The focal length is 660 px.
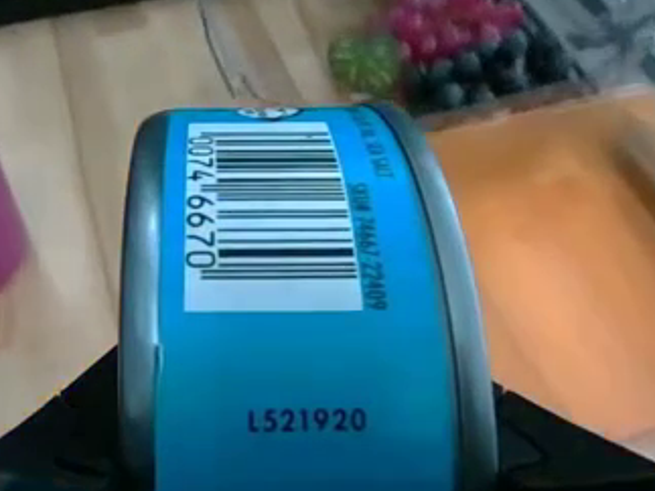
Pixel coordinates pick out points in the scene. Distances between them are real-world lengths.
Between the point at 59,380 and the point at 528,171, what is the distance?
31.9cm

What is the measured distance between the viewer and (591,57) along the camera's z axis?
0.48 m

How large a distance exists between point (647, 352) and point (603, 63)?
0.19 meters

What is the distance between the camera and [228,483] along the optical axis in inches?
2.23

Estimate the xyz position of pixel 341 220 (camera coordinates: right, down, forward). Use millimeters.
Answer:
(1, -3, 67)

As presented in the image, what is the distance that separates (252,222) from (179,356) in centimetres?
1.5

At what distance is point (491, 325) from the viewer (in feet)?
1.32

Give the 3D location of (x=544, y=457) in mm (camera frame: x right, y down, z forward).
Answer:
(20, 20, 66)

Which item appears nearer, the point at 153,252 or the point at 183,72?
the point at 153,252

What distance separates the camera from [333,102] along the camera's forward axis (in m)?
0.48

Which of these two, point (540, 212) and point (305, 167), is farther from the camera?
point (540, 212)

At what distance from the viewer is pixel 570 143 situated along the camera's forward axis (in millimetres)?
446

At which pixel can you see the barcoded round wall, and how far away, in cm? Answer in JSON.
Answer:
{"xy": [301, 238], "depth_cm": 6.5}

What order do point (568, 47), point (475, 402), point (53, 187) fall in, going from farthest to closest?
1. point (568, 47)
2. point (53, 187)
3. point (475, 402)

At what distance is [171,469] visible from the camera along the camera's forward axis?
0.06 m

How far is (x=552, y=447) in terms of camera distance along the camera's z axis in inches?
2.67

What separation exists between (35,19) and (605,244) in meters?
0.44

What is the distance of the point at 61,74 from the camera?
0.47 metres
